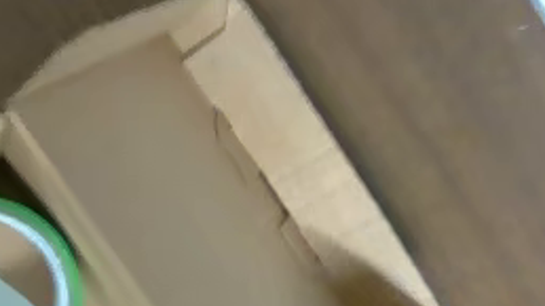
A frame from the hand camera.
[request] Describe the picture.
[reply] A blurry view looks down on an open cardboard box on a brown wood-like surface, with a green and white ring-shaped object at the lower left.
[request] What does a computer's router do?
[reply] Directs data between networks
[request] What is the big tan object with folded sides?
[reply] It is an open cardboard box.
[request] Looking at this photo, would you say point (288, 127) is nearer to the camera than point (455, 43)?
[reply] yes
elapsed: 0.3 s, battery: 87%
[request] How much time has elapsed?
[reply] 0.3 seconds have elapsed.
